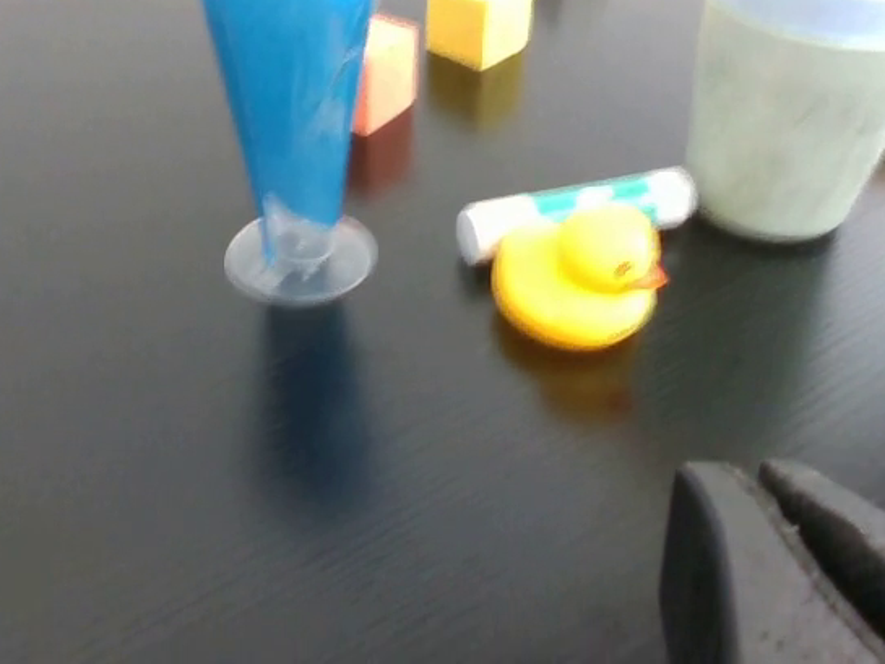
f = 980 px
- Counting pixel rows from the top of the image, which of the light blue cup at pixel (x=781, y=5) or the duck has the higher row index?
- the duck
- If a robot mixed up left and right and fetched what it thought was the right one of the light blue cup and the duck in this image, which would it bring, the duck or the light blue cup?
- the duck
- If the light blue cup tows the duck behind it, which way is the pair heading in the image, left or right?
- right
